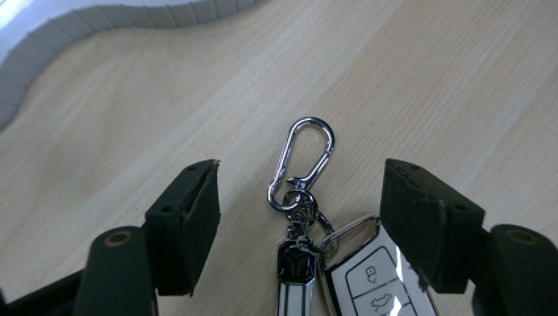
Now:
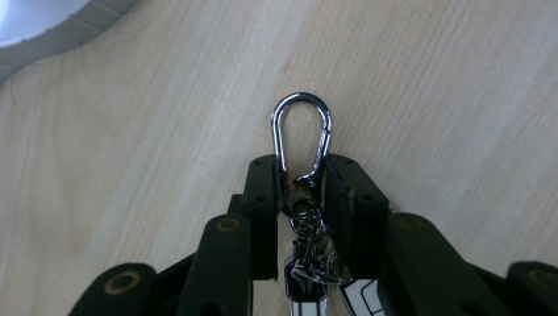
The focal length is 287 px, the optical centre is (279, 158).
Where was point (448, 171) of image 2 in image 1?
hidden
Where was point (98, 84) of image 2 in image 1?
[176, 59]
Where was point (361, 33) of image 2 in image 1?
[386, 85]
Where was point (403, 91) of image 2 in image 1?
[408, 132]
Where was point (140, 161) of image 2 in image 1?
[187, 127]
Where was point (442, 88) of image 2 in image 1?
[435, 138]
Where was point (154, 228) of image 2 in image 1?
hidden
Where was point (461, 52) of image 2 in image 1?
[450, 117]
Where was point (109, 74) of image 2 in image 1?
[189, 54]
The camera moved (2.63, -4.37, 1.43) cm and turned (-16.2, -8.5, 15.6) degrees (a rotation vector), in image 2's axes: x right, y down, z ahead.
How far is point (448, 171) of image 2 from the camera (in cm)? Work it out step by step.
In image 1: hidden, so can't triangulate
Depth by eye ≈ 10.5 cm
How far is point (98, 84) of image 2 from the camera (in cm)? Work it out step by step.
In image 1: (176, 59)
Lens distortion: small
Without the rotation = (176, 59) rotated by (16.2, 8.5, -15.6) degrees = (176, -5)
Parallax in y = -5 - 84 = -89 px
Pixels from centre = -5 - 158 = -163 px
Depth = (focal length · move down - pixels from centre · move ahead) / parallax = (287 · (-4.37) - (-163) · 1.43) / (-89) = (-1254.19 - (-233.09)) / (-89) = -1021.1 / (-89) = 11.5 cm
